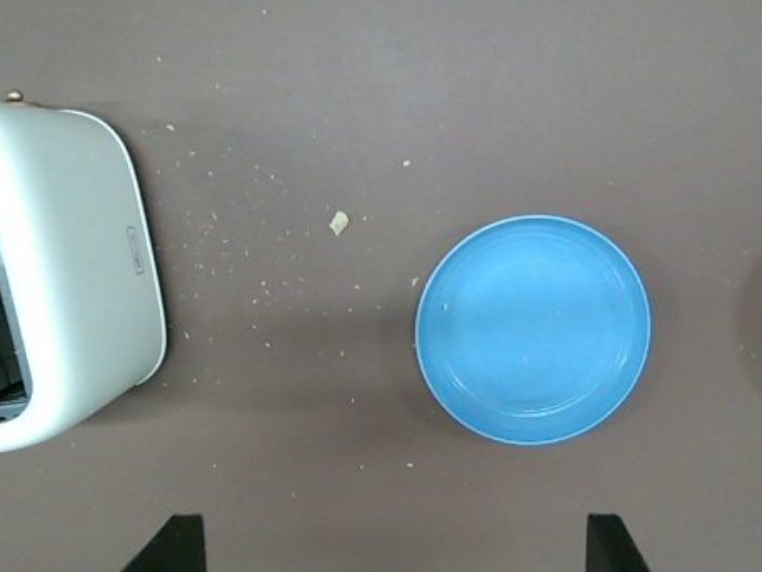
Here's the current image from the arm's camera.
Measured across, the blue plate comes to 0.197 meters.
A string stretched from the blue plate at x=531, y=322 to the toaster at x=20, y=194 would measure 0.385 meters.
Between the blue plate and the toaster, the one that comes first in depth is the toaster.
